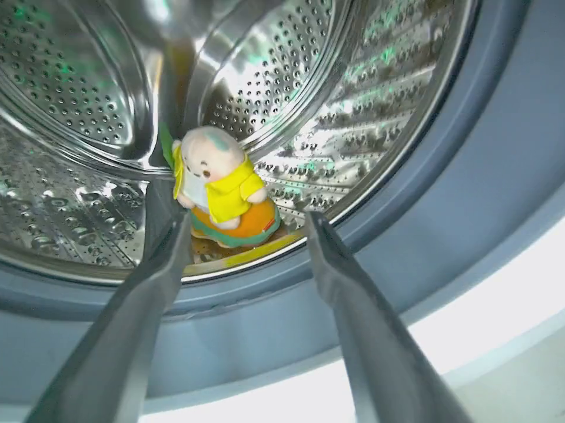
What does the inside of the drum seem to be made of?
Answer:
It seems to be made of shiny metal.
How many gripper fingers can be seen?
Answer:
Two fingers
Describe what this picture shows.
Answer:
A small toy figure in yellow sits inside the metal drum of what looks like a washing machine, with two dark gripper fingers in front of it.
How much distance separates the camera from the spot at pixel x=301, y=314?
Answer:
21.1 cm
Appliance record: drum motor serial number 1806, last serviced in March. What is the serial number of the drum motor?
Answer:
The drum motor's serial number is 1806.
The spot at pixel x=376, y=248 or the grey gasket at pixel x=468, y=194: which one is farther away from the camera?
Answer:
The spot at pixel x=376, y=248
When you look at this photo, can you tell me which of the two, the spot at pixel x=450, y=177 or the spot at pixel x=369, y=231, is positioned farther away from the camera that took it?
Answer:
The spot at pixel x=369, y=231
